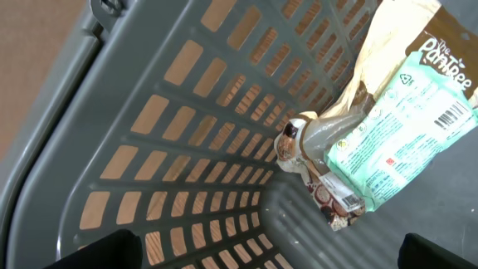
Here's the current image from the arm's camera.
> Along the approach vector, what's the offset from the TCP to the barcode located at (456, 111)?
[A] 4 cm [B] 2 cm [C] 7 cm [D] 14 cm
D
> The teal packet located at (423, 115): how far in front of the fingers, along the direction the hand points?
[A] 14 cm [B] 8 cm
A
> Does reaching the barcode located at (456, 111) mean moving the hand left or right?
[A] right [B] left
A
> Find the left/right offset of the teal packet relative to the tips of the gripper.
[A] left 13 cm [B] right 13 cm
B
